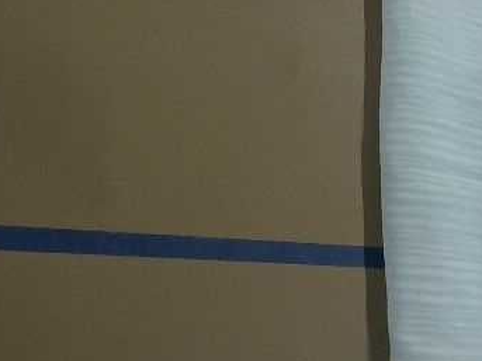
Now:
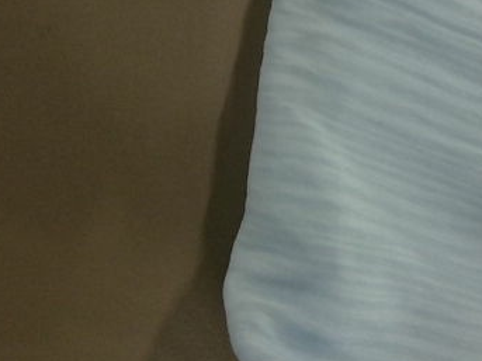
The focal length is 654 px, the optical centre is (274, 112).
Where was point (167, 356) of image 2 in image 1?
out of view
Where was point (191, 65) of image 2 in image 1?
out of view
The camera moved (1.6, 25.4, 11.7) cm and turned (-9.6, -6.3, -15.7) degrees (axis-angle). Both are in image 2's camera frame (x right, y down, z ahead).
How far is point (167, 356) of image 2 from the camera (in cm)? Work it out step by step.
Same point in image 1: out of view, so can't triangulate
Depth ≈ 17.9 cm
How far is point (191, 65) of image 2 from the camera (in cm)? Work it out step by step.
Same point in image 1: out of view, so can't triangulate
Depth ≈ 17.9 cm
